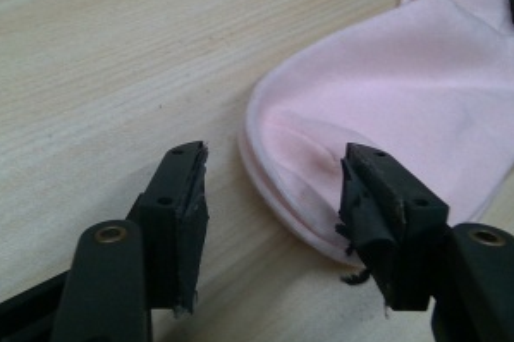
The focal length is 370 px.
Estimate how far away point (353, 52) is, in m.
0.13
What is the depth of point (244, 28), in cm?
14.6
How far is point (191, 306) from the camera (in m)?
0.08
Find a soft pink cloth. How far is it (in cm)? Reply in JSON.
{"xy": [439, 86], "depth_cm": 14.6}
